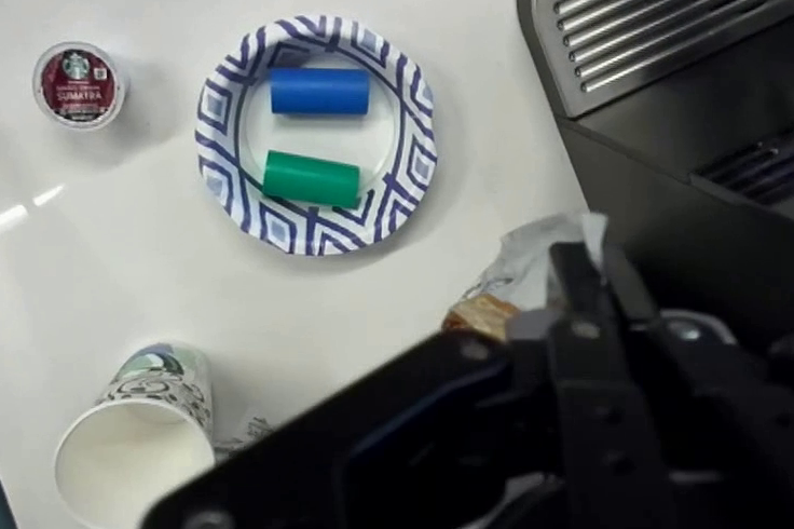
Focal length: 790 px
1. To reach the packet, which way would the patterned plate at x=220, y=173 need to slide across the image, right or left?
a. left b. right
b
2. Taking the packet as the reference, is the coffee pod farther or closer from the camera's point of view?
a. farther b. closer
a
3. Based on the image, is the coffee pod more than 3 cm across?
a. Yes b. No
a
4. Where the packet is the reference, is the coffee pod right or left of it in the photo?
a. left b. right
a
